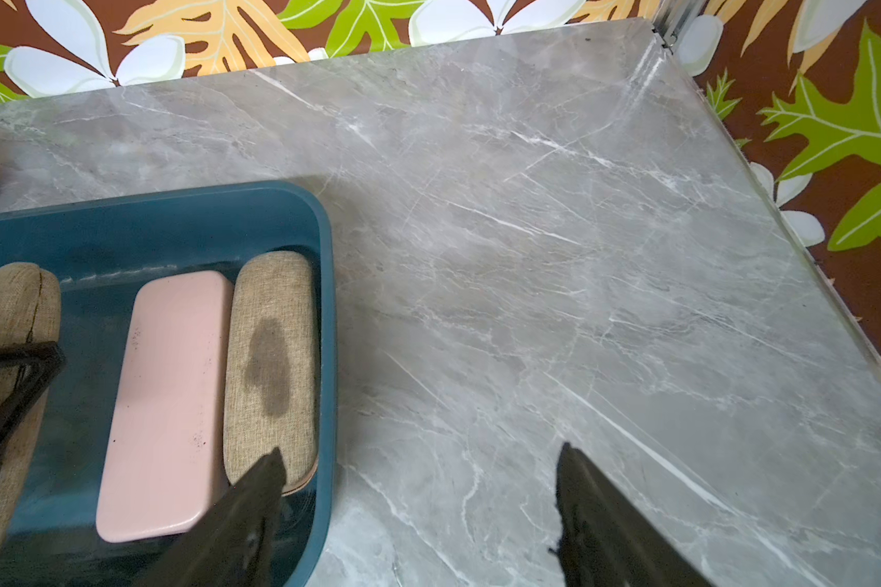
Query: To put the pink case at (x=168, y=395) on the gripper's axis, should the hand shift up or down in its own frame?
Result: down
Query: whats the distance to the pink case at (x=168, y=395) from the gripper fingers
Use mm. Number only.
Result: 219
